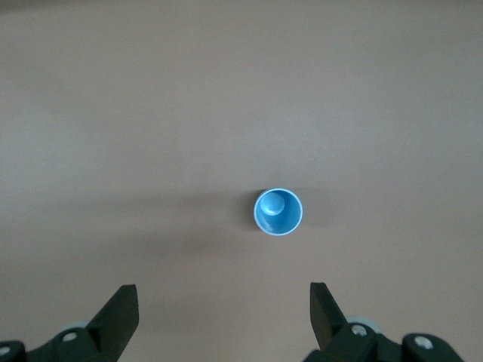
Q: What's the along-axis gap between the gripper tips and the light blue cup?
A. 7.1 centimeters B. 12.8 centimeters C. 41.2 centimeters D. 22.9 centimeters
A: C. 41.2 centimeters
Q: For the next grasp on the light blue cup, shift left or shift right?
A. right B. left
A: A. right
